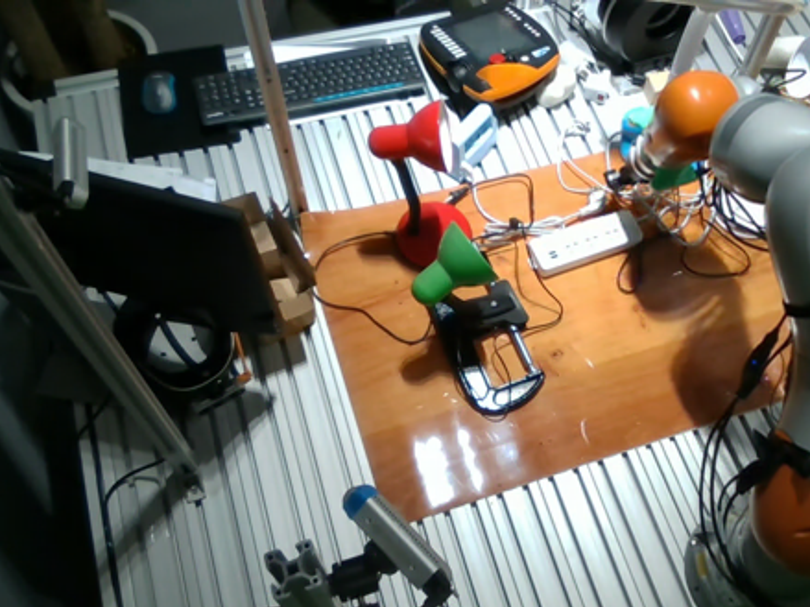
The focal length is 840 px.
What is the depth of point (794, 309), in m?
0.938
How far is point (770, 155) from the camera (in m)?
1.014
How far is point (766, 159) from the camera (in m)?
1.017
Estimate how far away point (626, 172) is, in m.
1.500
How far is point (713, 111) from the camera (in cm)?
117.7
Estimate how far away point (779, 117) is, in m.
1.022
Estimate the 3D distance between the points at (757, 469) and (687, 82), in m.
0.552
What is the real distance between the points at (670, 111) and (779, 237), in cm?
38.0
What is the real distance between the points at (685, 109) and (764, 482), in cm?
53.3
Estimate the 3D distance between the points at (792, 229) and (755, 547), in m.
0.374
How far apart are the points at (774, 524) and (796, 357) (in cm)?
19.4
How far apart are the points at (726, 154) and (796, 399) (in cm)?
32.6
